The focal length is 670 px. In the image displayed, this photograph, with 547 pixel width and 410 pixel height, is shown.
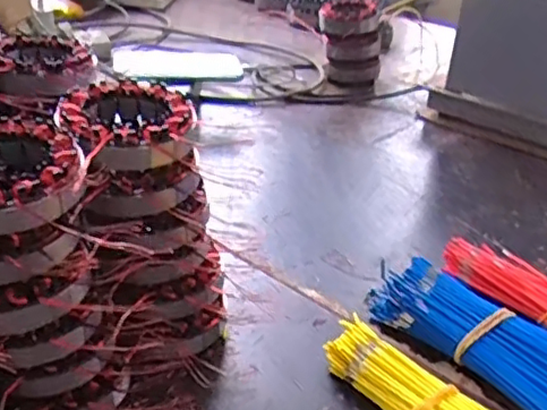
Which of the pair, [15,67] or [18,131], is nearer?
[18,131]

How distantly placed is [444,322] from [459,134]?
1.468ft

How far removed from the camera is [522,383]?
47.5 cm

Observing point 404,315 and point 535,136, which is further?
point 535,136

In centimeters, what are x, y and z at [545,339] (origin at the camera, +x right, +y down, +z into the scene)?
(19.9, 9.8, 50.2)

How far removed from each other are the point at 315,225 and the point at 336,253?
0.047m

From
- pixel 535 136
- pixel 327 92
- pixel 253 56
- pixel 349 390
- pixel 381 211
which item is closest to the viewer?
pixel 349 390

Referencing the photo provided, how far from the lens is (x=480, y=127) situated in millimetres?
906

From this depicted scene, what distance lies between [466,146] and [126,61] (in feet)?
1.547

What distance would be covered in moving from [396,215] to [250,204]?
0.154 meters

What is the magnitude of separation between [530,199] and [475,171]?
0.085m

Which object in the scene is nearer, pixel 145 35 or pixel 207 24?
pixel 145 35

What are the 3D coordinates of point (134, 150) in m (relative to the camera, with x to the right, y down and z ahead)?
(-0.084, -0.033, 0.405)

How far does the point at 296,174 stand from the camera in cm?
77.5

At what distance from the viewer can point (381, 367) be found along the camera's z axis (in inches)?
18.75

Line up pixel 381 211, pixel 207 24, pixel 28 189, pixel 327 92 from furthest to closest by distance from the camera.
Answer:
pixel 207 24 > pixel 327 92 > pixel 381 211 > pixel 28 189

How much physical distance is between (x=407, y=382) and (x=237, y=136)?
18.40 inches

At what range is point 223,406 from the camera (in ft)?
1.547

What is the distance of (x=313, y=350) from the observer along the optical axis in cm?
52.4

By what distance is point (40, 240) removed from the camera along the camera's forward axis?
36.6cm

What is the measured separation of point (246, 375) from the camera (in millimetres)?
497

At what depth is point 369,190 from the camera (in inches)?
29.72

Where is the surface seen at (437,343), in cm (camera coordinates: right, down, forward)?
(12.4, 10.5, 51.6)
